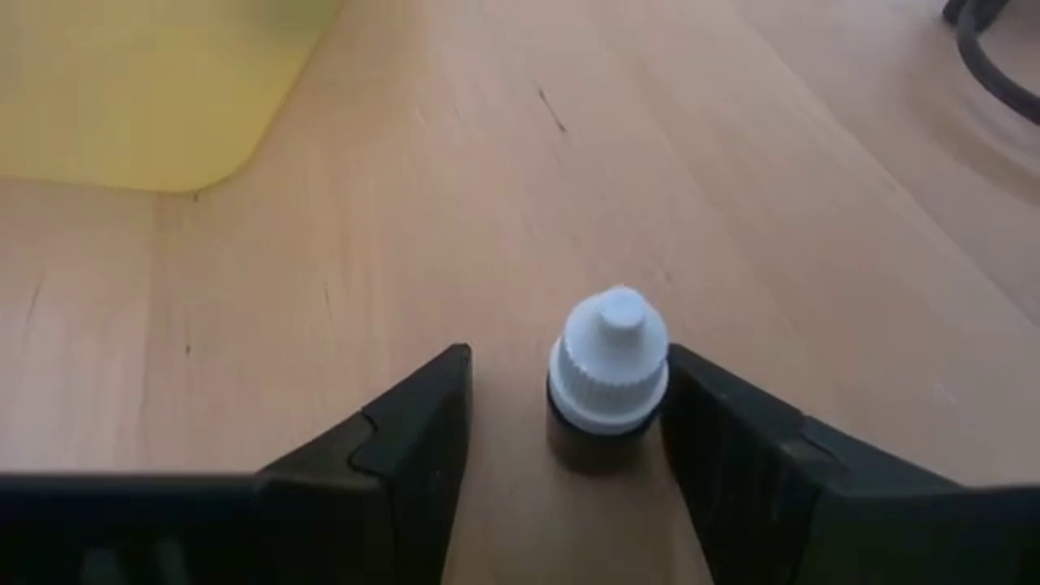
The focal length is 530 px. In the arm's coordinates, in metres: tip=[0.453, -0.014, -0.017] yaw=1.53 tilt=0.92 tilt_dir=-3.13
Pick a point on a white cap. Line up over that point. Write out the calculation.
White cap: pixel (608, 359)
Going straight down, the gripper lands at: (569, 378)
Gap right in the picture ≈ 0.004 m
Gap up in the picture ≈ -0.014 m (measured parallel to the ground, though from here the point appears above the landing spot)
Picture right, in the arm's axes = (cos(yaw), sin(yaw)) = (cos(1.53), sin(1.53)) = (0.041, 0.999)
Picture up, in the arm's axes = (-sin(yaw), cos(yaw)) = (-0.999, 0.041)
Move = gap right × picture right + gap up × picture up = 0.004 × (0.041, 0.999) + (-0.014) × (-0.999, 0.041) = (0.014, 0.003) m
Goal = tip + move = (0.453, -0.014) + (0.014, 0.003) = (0.467, -0.011) m
Distance to move = √(0.014² + 0.003²) = 0.014 m
Lined up before moving (within 0.02 m)? 0.014 < 0.02, so yes
